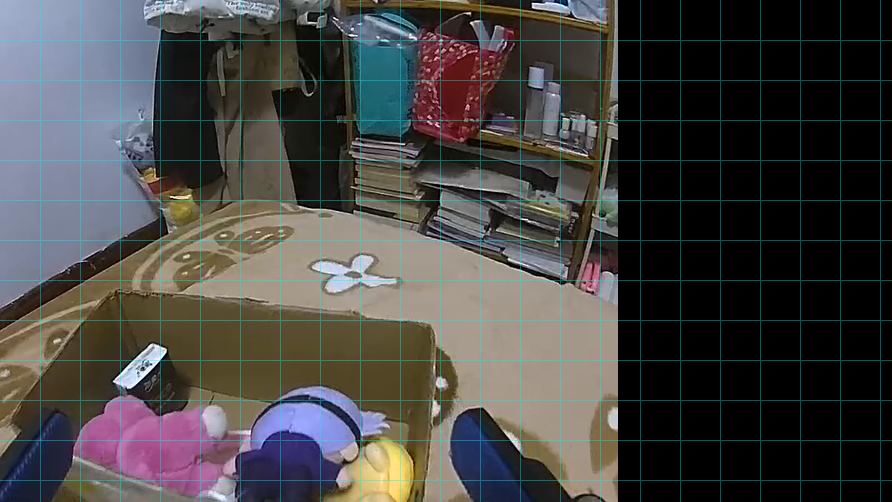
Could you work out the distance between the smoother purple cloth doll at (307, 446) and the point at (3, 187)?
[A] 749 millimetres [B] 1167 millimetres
[B]

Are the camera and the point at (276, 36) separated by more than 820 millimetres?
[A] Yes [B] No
[A]

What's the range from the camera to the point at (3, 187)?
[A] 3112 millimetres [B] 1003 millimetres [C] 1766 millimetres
[B]

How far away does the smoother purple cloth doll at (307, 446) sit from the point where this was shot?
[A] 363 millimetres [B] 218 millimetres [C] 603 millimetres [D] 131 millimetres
[B]

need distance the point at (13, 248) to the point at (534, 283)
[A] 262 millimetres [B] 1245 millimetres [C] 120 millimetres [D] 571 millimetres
[B]

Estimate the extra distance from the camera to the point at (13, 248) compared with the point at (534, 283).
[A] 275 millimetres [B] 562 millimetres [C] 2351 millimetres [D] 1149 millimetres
[B]

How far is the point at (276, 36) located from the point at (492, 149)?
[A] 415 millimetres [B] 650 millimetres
[B]

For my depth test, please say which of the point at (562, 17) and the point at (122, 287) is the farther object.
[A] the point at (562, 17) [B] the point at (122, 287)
[A]

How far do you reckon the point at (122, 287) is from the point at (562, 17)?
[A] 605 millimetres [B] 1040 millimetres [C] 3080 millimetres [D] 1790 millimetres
[B]

